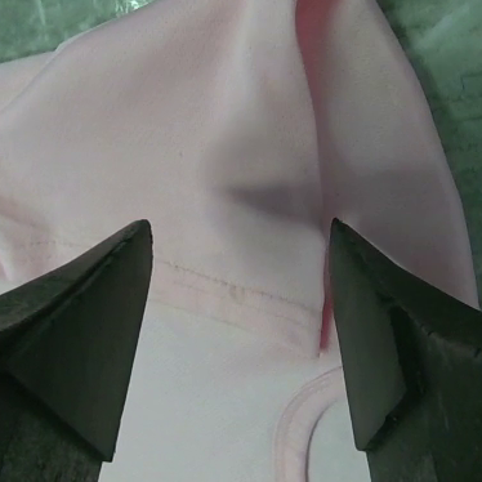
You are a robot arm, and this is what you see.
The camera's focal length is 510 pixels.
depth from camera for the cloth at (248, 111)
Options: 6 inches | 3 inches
6 inches

